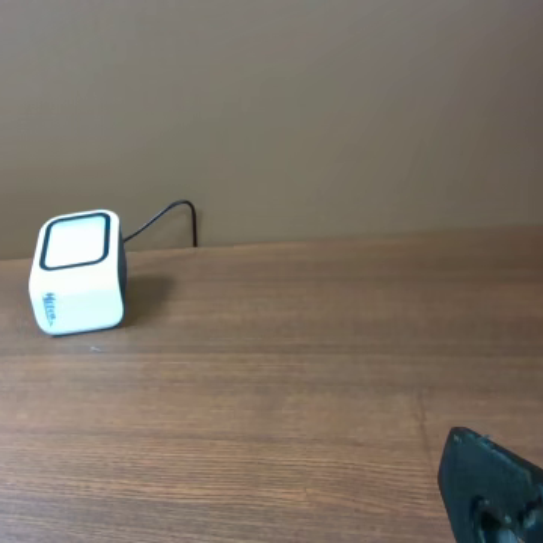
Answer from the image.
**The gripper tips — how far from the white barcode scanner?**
400 millimeters.

